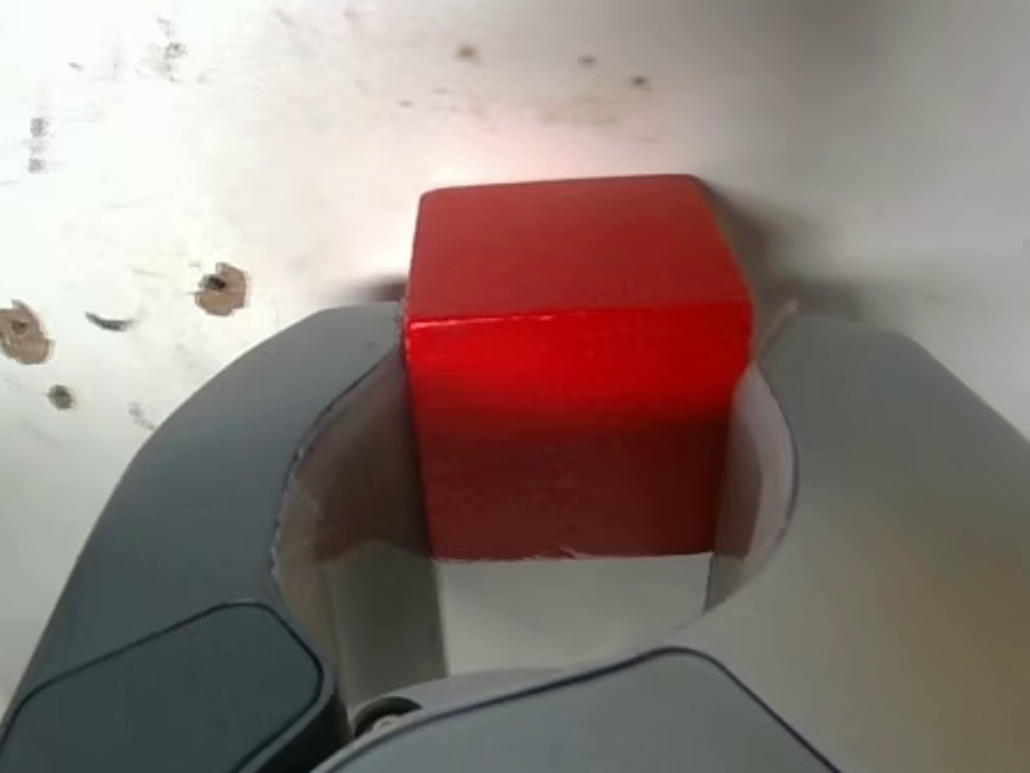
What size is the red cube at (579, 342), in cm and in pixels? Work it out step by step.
Real span ~ 5.3 cm
Opposite edges: (572, 182), (590, 555)
Apparent span = sqrt((590 - 572)**2 + (555 - 182)**2) = 373 px
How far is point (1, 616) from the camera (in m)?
0.209
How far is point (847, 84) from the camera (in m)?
0.124
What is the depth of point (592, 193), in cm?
12.8
